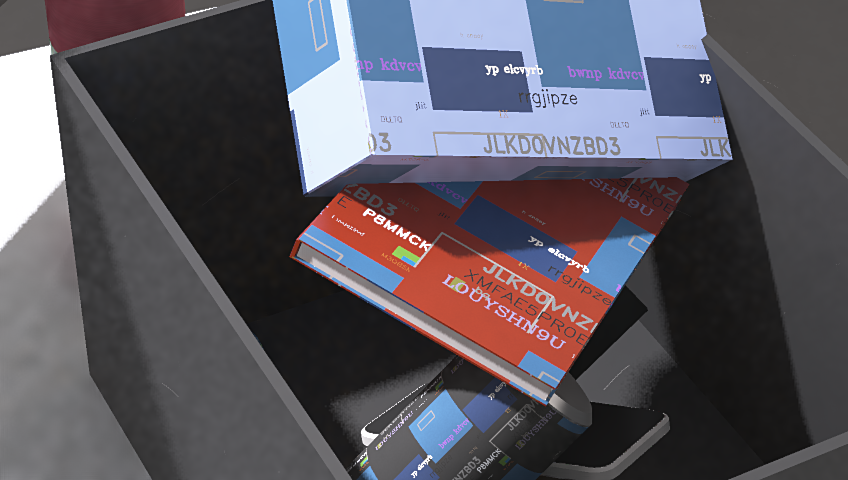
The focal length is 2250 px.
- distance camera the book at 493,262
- 1.031m
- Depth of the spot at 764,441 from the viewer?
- 1.197m
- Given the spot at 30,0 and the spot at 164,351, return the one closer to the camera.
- The spot at 164,351
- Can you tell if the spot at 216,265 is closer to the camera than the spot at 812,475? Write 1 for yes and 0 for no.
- 0
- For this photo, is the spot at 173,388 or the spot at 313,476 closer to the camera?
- The spot at 313,476
